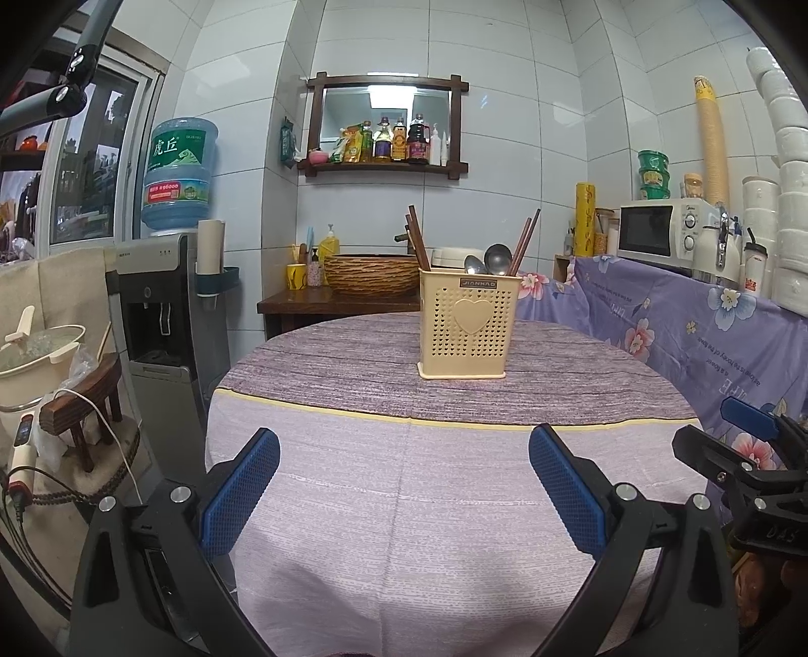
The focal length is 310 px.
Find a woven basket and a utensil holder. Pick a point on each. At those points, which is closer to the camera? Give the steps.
Woven basket: at (352, 274), depth ≈ 100.5 cm
Utensil holder: at (467, 313), depth ≈ 42.1 cm
Compare the depths: 42.1 < 100.5
Closer: utensil holder
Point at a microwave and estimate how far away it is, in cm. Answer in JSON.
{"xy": [657, 231], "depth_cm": 78.6}
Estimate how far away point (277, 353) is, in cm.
51.8
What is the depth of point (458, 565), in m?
0.164
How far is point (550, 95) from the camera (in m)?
1.147
